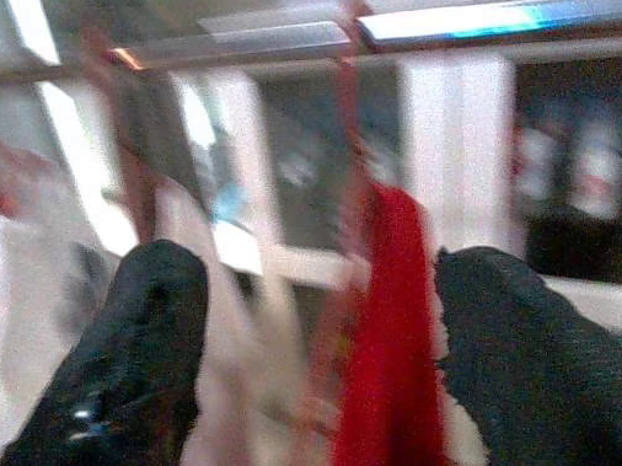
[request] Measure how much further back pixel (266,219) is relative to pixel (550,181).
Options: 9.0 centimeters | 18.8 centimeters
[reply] 18.8 centimeters
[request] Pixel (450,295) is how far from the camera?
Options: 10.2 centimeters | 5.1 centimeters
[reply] 10.2 centimeters
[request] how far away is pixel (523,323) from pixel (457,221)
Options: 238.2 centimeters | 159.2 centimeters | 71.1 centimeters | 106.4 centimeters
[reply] 71.1 centimeters
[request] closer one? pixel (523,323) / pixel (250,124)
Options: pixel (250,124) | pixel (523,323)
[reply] pixel (523,323)
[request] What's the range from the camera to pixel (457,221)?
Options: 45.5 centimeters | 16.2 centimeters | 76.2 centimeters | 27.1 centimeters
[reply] 76.2 centimeters
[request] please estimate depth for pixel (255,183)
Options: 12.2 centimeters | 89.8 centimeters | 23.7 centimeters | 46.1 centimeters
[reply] 89.8 centimeters
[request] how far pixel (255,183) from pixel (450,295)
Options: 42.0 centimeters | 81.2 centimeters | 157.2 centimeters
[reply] 81.2 centimeters
